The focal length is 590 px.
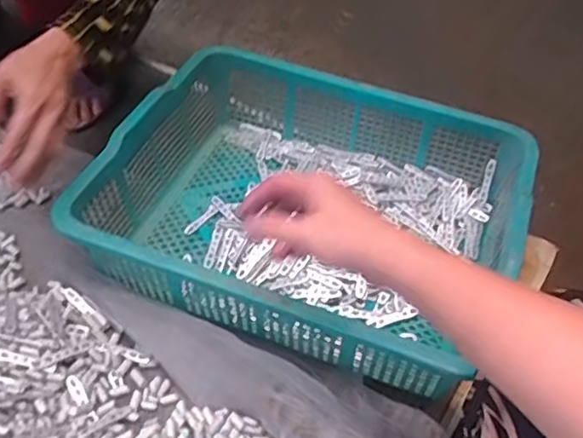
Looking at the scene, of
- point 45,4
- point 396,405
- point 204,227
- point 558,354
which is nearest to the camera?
point 558,354

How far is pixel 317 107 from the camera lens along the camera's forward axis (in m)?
0.854

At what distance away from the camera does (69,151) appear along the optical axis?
2.791ft

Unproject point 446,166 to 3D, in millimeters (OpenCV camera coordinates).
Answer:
(220, -74, 834)

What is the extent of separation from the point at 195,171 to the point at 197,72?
0.139m

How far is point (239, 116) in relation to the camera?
0.913 m

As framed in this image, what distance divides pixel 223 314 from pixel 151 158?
9.32 inches

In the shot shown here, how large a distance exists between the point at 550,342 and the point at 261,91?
2.047 feet

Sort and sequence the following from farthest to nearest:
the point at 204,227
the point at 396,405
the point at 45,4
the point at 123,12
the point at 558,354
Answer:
the point at 45,4 > the point at 204,227 > the point at 123,12 > the point at 396,405 > the point at 558,354

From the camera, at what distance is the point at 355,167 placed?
32.89 inches

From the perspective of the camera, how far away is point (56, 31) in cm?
64.1

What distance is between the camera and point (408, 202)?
2.622 ft

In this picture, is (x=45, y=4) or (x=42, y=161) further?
(x=45, y=4)

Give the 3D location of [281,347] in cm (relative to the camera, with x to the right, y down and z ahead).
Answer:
(-1.1, 14.3, 66.3)

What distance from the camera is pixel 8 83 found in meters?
0.609

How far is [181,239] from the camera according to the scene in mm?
771

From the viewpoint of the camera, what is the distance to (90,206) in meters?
0.698

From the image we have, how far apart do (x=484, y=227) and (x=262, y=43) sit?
76.3 centimetres

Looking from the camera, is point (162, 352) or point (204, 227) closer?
point (162, 352)

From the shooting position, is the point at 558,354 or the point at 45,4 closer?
the point at 558,354

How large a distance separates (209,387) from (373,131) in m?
0.422

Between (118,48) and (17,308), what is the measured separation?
0.313 meters

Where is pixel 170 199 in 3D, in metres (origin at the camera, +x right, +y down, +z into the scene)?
(-0.163, -0.026, 0.817)
